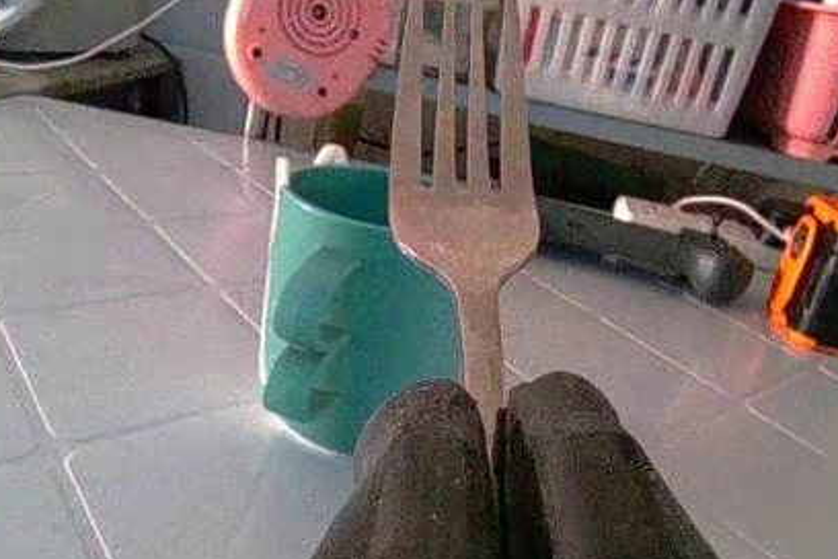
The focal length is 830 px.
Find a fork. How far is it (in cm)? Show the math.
Location: (467, 229)
Endpoints: (390, 217), (535, 203)
Apparent size = sqrt((535 - 390)^2 + (217 - 203)^2) = 146 px
Physical size: about 2.3 cm
Depth = focal length * physical size / apparent size = 830 * 2.3 / 146 = 13.1 cm
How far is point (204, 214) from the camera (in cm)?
53.1
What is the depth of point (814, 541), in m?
0.329
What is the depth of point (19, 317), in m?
0.356
